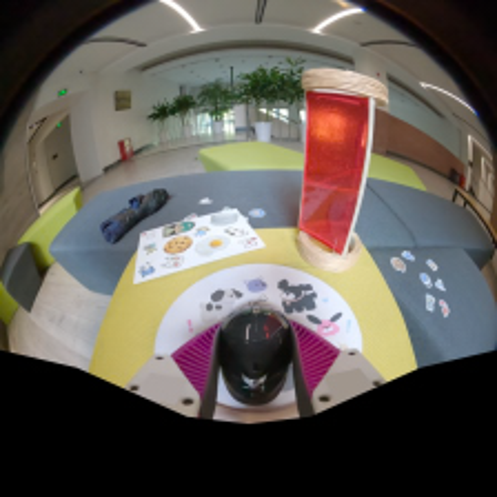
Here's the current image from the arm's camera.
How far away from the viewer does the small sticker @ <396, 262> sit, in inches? 12.4 in
